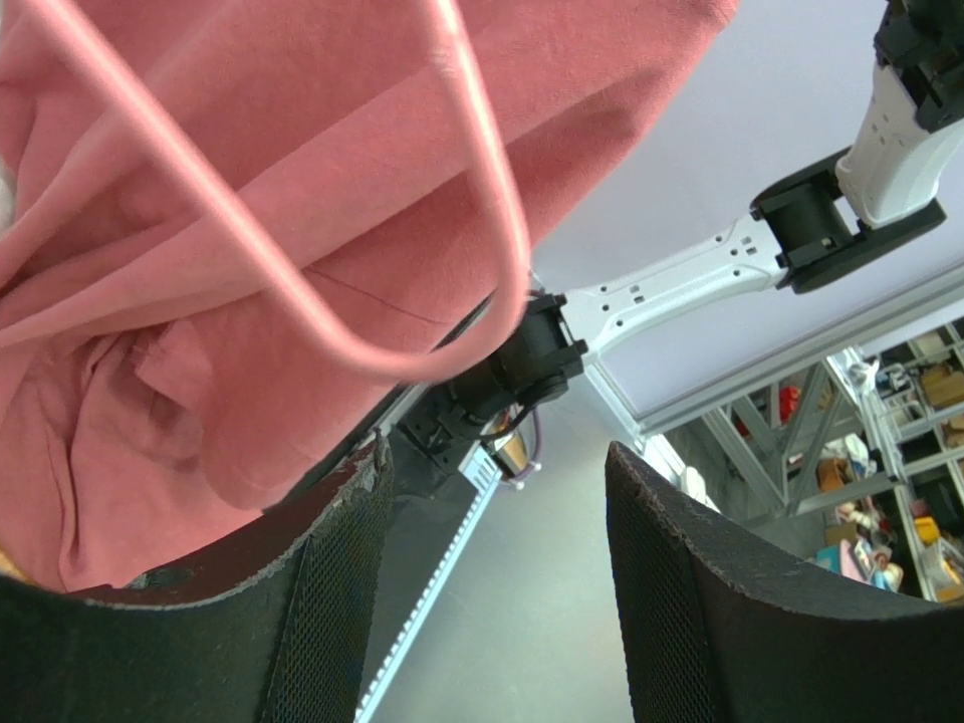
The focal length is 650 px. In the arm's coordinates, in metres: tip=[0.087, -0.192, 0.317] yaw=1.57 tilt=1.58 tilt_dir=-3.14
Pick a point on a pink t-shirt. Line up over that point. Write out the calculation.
Pink t-shirt: at (196, 301)
Where the gripper would land: (47, 690)
Gap right in the picture: about -0.042 m (measured in the arm's xy plane; from this camera angle, the point appears right of the landing spot)
Gap up in the picture: about 0.121 m
Picture right, in the arm's axes = (cos(yaw), sin(yaw)) = (cos(1.57), sin(1.57)) = (0.001, 1.000)
Picture up, in the arm's axes = (-sin(yaw), cos(yaw)) = (-1.000, 0.001)
Move = gap right * picture right + gap up * picture up = -0.042 * (0.001, 1.000) + 0.121 * (-1.000, 0.001) = (-0.121, -0.042) m
Target = tip + move = (0.087, -0.192) + (-0.121, -0.042) = (-0.034, -0.234) m
Length of the move = sqrt((-0.121)^2 + (-0.042)^2) = 0.128 m
Lined up before the move (within 0.02 m)? 0.128 >= 0.02, so no
